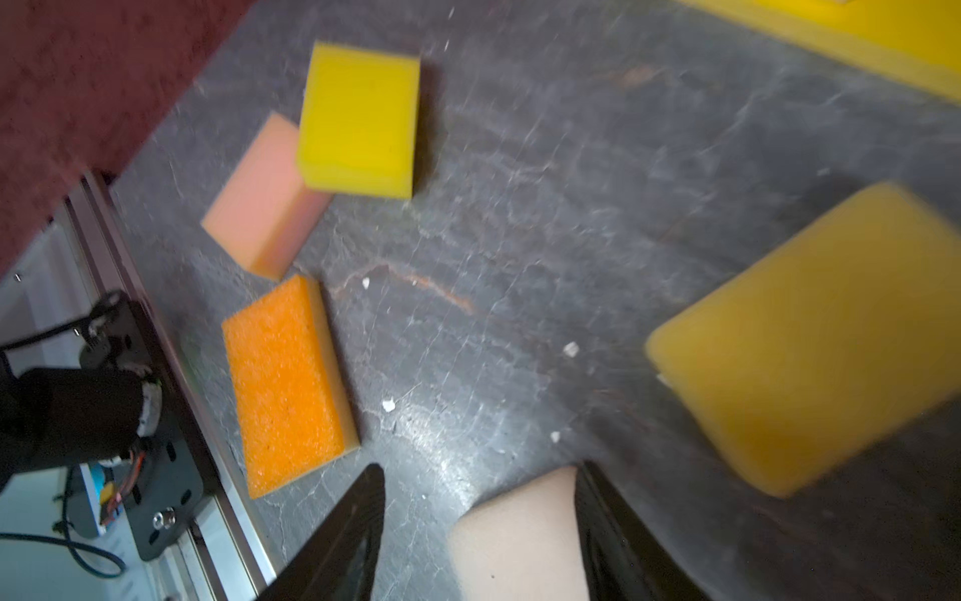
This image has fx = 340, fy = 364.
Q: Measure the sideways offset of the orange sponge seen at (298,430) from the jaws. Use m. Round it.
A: left: 0.10 metres
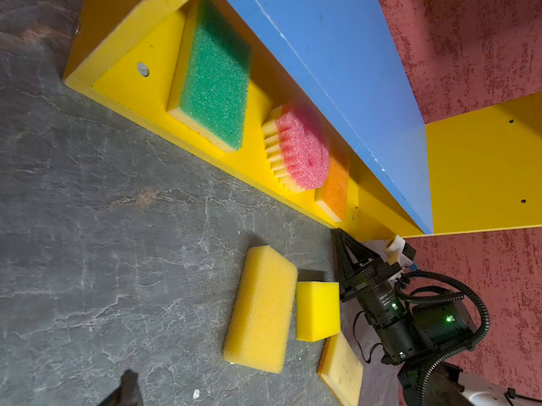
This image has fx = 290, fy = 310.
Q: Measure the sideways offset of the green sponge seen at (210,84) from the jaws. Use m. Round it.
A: left: 0.06 metres
